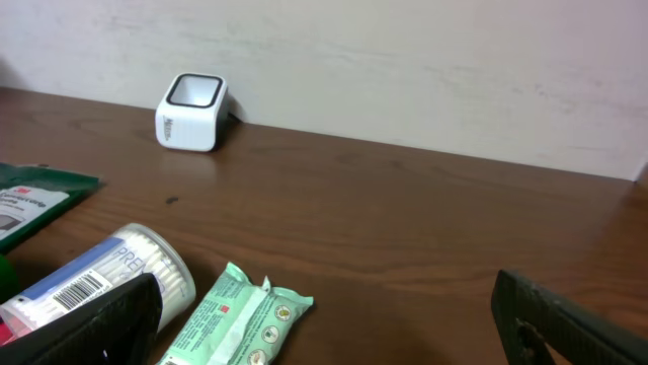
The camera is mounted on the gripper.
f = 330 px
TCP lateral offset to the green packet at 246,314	Left: 6 centimetres.
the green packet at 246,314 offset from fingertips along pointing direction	11 centimetres.
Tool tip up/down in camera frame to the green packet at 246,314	Down.
